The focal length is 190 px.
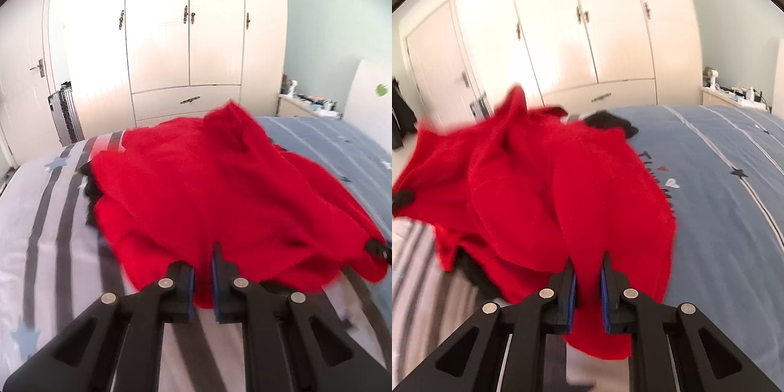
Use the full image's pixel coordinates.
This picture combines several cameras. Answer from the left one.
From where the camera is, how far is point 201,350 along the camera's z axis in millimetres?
181

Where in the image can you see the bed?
(27, 229)

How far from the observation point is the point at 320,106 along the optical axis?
96.9cm

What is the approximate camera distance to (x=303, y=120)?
2.503ft

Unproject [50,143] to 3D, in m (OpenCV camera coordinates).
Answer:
(-1.516, -0.539, 1.433)

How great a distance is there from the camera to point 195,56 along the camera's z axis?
0.94m

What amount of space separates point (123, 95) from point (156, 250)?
1.16m

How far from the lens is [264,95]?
1.25m

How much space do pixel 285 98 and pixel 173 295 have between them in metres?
1.54

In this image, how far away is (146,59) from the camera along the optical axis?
0.87 metres

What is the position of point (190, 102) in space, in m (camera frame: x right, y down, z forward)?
(-0.042, -0.639, 1.160)

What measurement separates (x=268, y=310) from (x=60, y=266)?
360mm

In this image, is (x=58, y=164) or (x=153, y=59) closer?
(x=58, y=164)

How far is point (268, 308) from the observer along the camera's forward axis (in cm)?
5.9

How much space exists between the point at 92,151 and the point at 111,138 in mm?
91

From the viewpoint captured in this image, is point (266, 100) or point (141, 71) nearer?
point (141, 71)

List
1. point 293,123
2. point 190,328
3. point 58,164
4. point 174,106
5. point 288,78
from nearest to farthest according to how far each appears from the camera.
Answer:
point 190,328, point 58,164, point 293,123, point 174,106, point 288,78

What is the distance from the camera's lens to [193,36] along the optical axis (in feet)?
2.74
